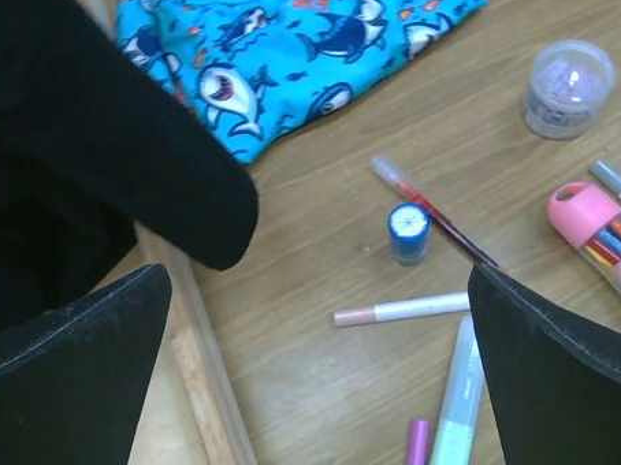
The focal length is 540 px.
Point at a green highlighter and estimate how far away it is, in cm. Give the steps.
Pixel: (453, 445)
Opposite edges: (444, 404), (477, 411)
Apparent size = sqrt((477 - 444)^2 + (411 - 404)^2) = 34 px
Actual size ≈ 2.2 cm
Distance from the camera = focal length * actual size / apparent size = 540 * 2.2 / 34 = 34.9 cm
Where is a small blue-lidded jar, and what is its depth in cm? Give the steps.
Pixel: (408, 219)
Opposite edges: (390, 234), (427, 234)
Apparent size = 427 - 390 = 37 px
Actual size ≈ 2.5 cm
Distance from the camera = focal length * actual size / apparent size = 540 * 2.5 / 37 = 36.5 cm
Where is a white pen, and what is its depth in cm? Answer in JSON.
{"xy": [443, 304], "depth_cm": 39.0}
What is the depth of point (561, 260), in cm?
40.0
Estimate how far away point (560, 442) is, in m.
0.090
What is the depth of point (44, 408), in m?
0.088
